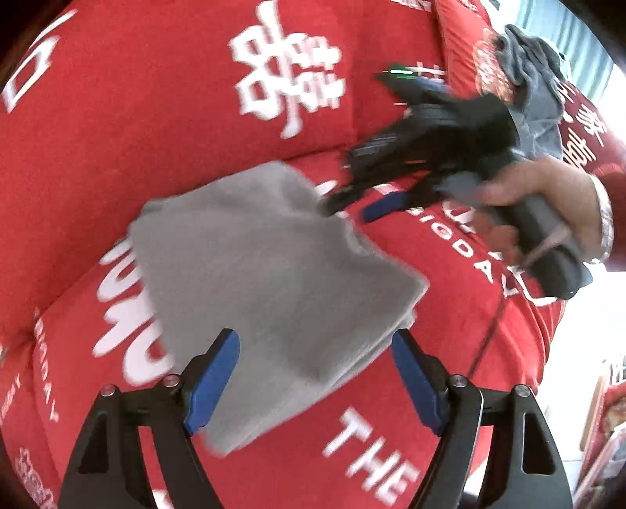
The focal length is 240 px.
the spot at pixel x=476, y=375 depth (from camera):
19.2 cm.
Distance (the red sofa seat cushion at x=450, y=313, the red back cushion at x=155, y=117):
38.5 cm.
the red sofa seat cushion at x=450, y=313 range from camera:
22.5 cm.
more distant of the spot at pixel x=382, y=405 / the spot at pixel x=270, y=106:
The spot at pixel x=270, y=106.
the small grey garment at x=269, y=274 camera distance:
22.4 cm.
